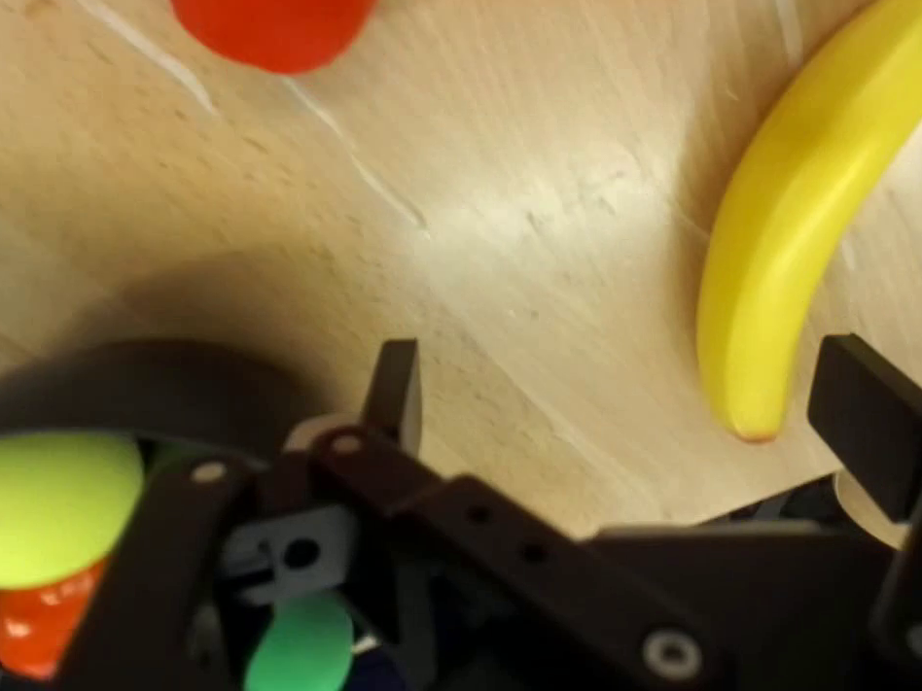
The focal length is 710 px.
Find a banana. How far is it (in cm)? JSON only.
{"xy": [851, 109], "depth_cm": 18.4}
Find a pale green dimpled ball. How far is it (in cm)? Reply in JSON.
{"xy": [17, 500], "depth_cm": 20.0}
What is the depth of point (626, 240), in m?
0.24
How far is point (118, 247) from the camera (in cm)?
22.7
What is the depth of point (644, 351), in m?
0.28
